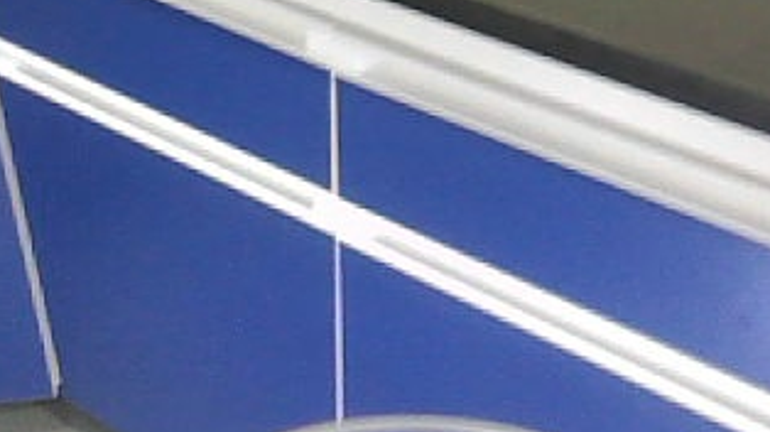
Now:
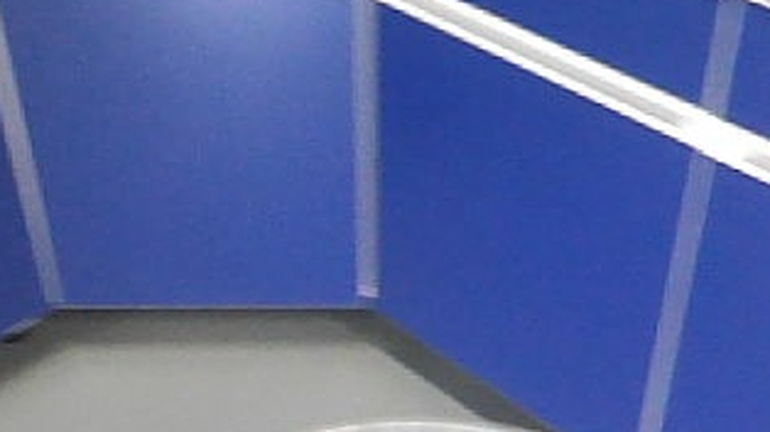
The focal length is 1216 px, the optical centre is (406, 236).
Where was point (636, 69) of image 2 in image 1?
[259, 148]
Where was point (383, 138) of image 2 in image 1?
[41, 219]
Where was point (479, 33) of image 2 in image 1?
[106, 109]
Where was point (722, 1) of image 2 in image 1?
[327, 80]
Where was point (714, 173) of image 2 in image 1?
[344, 254]
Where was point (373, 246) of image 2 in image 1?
[57, 332]
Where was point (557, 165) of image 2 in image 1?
[207, 248]
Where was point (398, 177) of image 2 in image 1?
[63, 261]
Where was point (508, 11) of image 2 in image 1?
[128, 85]
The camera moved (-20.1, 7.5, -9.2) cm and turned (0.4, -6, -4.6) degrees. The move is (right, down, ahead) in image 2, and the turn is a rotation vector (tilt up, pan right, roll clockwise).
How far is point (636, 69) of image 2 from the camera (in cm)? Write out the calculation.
In image 1: (259, 148)
Lens distortion: small
With the camera's turn undone = (259, 148) rotated by (-0.4, 6, 4.6) degrees = (394, 151)
Shift in x = 394 - 636 = -242 px
Pixels from centre = 394 - 406 = -12 px
Depth = (focal length · move right - pixels from centre · move ahead) / shift = (1216 · (-20.1) - (-12) · (-9.2)) / (-242) = (-24441.6 - 110.4) / (-242) = -24552 / (-242) = 101.5 cm
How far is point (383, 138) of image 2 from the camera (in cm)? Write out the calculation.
In image 1: (41, 219)
Lens distortion: small
With the camera's turn undone = (41, 219) rotated by (-0.4, 6, 4.6) degrees = (178, 204)
Shift in x = 178 - 383 = -205 px
Pixels from centre = 178 - 406 = -228 px
Depth = (focal length · move right - pixels from centre · move ahead) / shift = (1216 · (-20.1) - (-228) · (-9.2)) / (-205) = (-24441.6 - 2097.6) / (-205) = -26539.2 / (-205) = 129.5 cm
